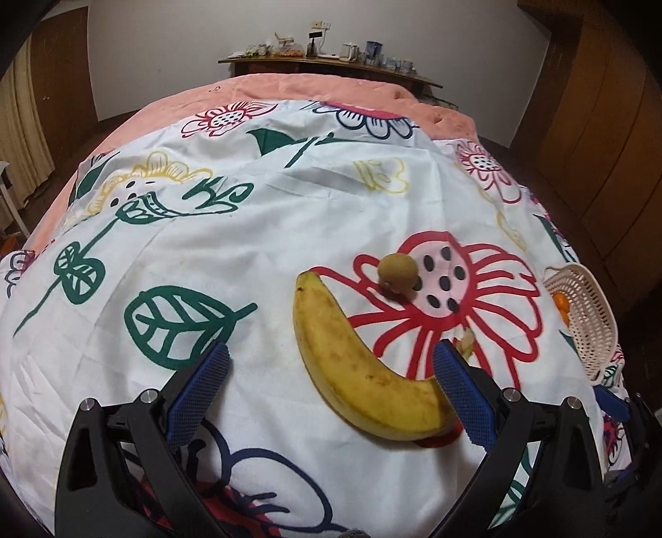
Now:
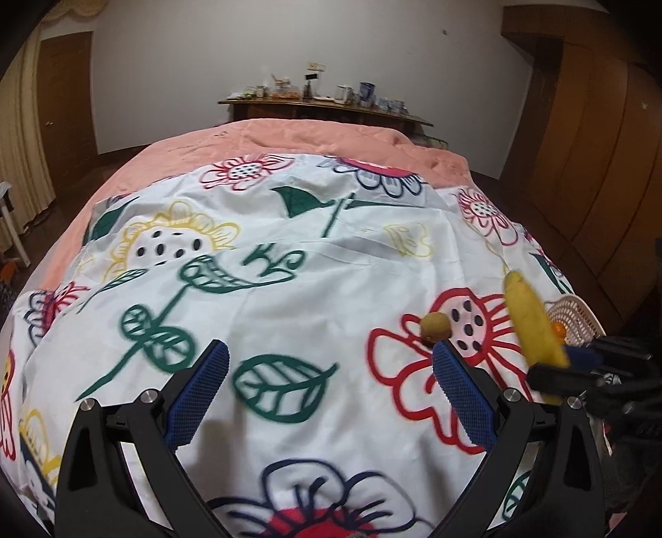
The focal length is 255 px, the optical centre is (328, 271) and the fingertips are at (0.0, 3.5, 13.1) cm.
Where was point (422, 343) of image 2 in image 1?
[379, 291]
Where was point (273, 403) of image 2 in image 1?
[163, 343]
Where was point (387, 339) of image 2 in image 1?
[331, 281]
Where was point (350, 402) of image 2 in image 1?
[263, 353]
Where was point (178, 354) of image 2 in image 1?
[86, 284]
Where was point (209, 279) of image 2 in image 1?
[142, 212]
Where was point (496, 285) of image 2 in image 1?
[486, 234]
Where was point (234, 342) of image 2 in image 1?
[136, 271]
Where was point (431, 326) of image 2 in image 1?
[389, 268]
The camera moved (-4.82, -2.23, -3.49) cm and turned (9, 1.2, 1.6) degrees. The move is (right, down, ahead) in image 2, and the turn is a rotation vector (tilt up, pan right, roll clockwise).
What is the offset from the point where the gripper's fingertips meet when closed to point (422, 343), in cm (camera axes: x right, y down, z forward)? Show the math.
In image 1: (379, 291)
Lens distortion: too large to triangulate
Estimated depth ≈ 20.0 cm
Right of the camera ≈ 8.0 cm
Down from the camera ≈ 6.1 cm
Offset = (right, down, depth) − fingertips = (8.0, 6.1, 20.0) − (0.0, 3.5, 13.1) = (8.0, 2.6, 6.9) cm
Is that point where the fingertips would close? no
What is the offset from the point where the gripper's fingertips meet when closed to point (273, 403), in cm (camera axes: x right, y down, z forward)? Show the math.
In image 1: (163, 343)
Lens distortion: too large to triangulate
Estimated depth ≈ 12.5 cm
Right of the camera ≈ -3.1 cm
Down from the camera ≈ 7.3 cm
Offset = (right, down, depth) − fingertips = (-3.1, 7.3, 12.5) − (0.0, 3.5, 13.1) = (-3.1, 3.8, -0.6) cm
Is that point where the fingertips would close? no
